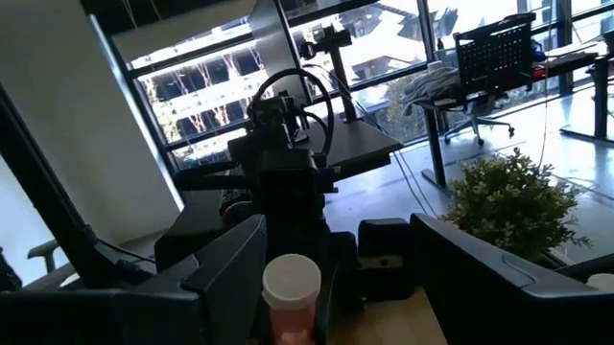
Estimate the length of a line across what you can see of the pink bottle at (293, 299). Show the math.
Actual size ≈ 2.3 cm
Edges: (264, 299), (316, 299)
Apparent size = 316 - 264 = 52 px
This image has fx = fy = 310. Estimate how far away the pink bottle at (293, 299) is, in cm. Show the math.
Distance = focal length × actual size / apparent size = 310 × 2.3 / 52 = 13.7 cm
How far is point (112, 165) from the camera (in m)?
3.015
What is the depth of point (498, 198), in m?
0.426
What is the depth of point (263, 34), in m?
1.082
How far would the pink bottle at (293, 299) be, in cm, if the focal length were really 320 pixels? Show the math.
Distance = focal length × actual size / apparent size = 320 × 2.3 / 52 = 14.2 cm
